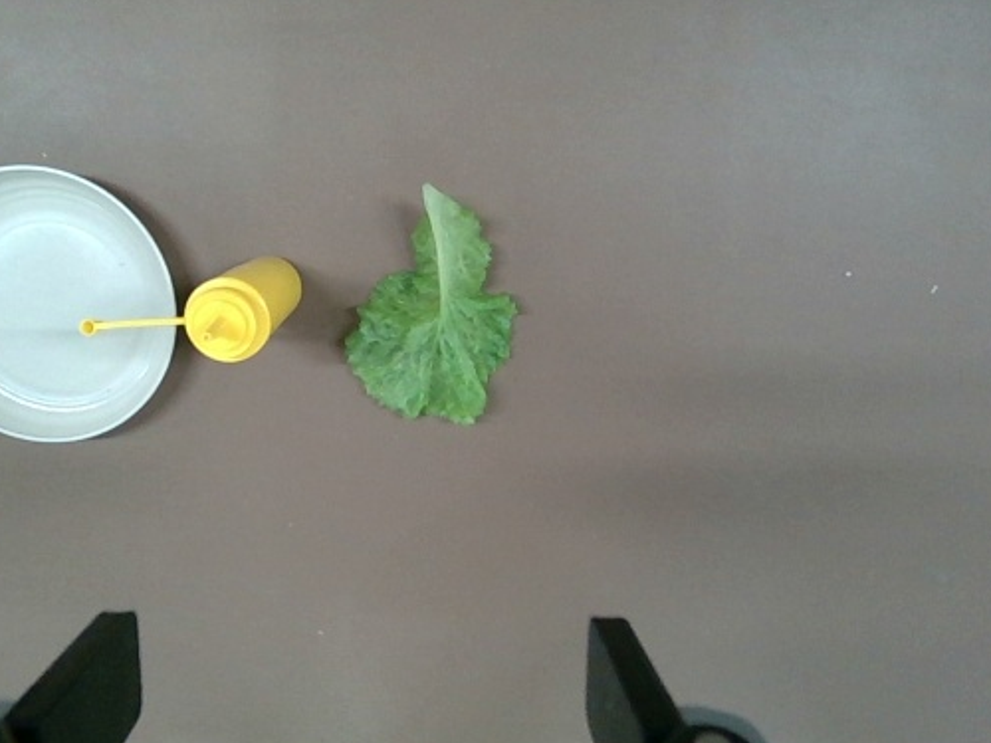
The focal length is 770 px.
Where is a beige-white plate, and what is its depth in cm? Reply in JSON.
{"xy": [22, 304], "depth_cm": 55.9}
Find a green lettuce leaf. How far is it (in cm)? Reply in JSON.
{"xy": [433, 323], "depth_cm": 54.4}
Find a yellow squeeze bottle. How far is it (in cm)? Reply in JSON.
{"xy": [240, 308], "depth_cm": 41.1}
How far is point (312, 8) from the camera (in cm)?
51.8
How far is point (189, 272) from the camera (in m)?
0.56
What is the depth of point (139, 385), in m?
0.56
